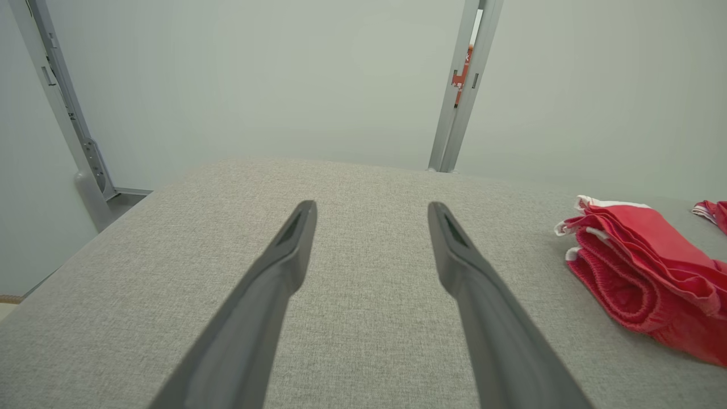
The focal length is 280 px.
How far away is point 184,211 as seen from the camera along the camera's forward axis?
0.321 meters

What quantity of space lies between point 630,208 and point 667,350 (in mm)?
135

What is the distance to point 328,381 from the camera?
0.179 metres

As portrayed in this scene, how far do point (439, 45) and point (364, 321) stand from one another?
0.634 metres

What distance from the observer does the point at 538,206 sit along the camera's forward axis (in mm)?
390

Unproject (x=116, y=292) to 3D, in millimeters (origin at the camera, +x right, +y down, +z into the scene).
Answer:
(-208, 82, 222)

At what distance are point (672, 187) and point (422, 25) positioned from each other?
907 millimetres

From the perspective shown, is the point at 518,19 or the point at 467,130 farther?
the point at 467,130

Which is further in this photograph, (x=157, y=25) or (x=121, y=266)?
(x=157, y=25)

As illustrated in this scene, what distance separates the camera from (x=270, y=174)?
0.407 m

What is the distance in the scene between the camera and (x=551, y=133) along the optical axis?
0.725m

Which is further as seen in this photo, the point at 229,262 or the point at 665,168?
the point at 665,168

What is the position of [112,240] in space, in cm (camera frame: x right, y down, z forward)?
(-26.6, 4.8, 28.1)

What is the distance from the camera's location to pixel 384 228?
31.0 centimetres

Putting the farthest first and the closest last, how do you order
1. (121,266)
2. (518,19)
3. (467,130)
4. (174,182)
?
1. (467,130)
2. (518,19)
3. (174,182)
4. (121,266)

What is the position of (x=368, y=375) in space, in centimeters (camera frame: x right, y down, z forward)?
(0.3, 12.3, 18.5)

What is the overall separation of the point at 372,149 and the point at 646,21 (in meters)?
0.695

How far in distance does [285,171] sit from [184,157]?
1.775 feet

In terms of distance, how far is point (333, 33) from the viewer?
0.622 meters

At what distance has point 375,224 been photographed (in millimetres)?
316

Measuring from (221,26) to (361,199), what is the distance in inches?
22.29

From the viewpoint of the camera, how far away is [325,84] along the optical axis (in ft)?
2.225

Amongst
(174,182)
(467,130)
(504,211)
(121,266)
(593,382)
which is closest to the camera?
(593,382)
